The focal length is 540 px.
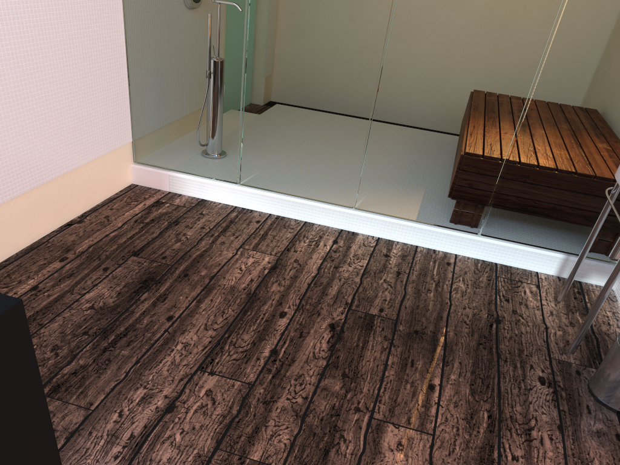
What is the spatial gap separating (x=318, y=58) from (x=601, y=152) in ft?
4.55

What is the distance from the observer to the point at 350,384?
1.96m

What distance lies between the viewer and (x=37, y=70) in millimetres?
2293

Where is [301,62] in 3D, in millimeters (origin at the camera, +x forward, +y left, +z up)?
(2634, 40, 939)

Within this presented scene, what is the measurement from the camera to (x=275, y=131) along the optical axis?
285cm

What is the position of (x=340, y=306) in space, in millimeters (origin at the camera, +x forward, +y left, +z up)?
(2360, -134, -232)

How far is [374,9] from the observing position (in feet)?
7.98

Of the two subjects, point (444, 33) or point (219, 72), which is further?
point (219, 72)

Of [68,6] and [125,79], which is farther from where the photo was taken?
[125,79]

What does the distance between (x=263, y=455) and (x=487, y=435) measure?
763 mm

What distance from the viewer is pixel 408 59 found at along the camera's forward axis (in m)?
2.49

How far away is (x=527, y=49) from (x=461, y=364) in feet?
4.56

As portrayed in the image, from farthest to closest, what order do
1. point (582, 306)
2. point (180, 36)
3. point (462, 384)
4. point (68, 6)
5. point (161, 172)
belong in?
1. point (161, 172)
2. point (180, 36)
3. point (582, 306)
4. point (68, 6)
5. point (462, 384)

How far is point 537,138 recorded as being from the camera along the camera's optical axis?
8.21ft

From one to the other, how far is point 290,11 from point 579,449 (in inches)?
86.2

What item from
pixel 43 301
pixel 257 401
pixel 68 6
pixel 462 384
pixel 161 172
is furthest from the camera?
pixel 161 172

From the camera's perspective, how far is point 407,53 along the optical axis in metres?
2.48

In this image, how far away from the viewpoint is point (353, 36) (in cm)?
251

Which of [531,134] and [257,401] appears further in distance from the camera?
[531,134]

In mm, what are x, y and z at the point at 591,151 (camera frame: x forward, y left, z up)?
(2461, -1293, 472)

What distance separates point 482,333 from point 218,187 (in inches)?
65.5

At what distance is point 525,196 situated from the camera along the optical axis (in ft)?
8.71

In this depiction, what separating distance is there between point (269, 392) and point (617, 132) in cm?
190
